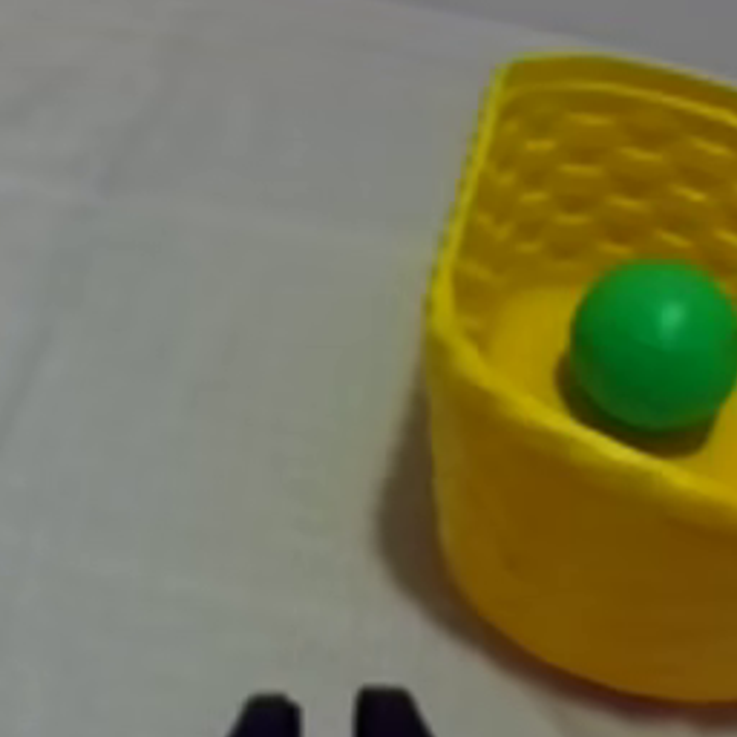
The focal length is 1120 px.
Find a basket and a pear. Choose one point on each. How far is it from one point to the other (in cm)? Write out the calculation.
Basket: pixel (729, 603), depth: about 27.3 cm
Pear: pixel (657, 346), depth: about 36.9 cm
Offset in the image plane: about 7.6 cm
Depth offset = 36.9 - 27.3 = 9.6 cm
Straight-line distance = sqrt(offset in the image plane^2 + depth offset^2) = sqrt(7.6^2 + 9.6^2) = 12.2 cm
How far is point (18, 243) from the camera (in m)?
0.408
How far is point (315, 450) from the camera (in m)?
0.367
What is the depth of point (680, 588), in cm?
27.2
